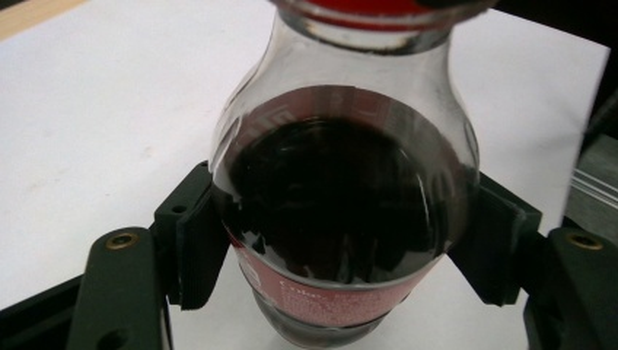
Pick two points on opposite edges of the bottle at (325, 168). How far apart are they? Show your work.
True size ≈ 6.9 cm
Edge pixels: (211, 160), (477, 180)
Apparent size = √((477 - 211)² + (180 - 160)²) = 267 px
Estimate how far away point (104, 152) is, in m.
0.241
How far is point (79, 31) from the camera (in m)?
0.322
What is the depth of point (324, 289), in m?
0.074
